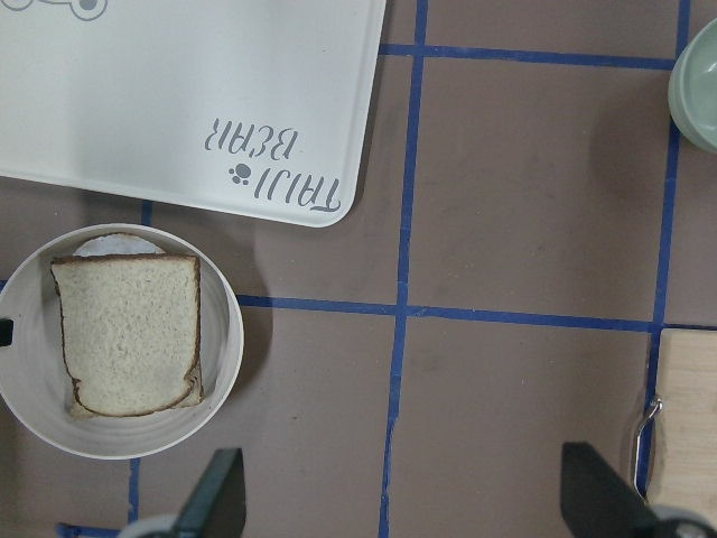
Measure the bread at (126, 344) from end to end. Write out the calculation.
Real size ≈ 14.1 cm
Edge pixels: (125, 254), (128, 414)
Size in pixels = √((128 - 125)² + (414 - 254)²) = 160 px
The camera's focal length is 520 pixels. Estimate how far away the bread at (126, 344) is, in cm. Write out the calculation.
Distance = focal length × real size / size in pixels = 520 × 14.1 / 160 = 45.8 cm
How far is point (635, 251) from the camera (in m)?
0.477
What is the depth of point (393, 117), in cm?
47.8
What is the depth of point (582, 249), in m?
0.479
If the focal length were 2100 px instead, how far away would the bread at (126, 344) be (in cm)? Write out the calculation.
Distance = focal length × real size / size in pixels = 2100 × 14.1 / 160 = 185.1 cm
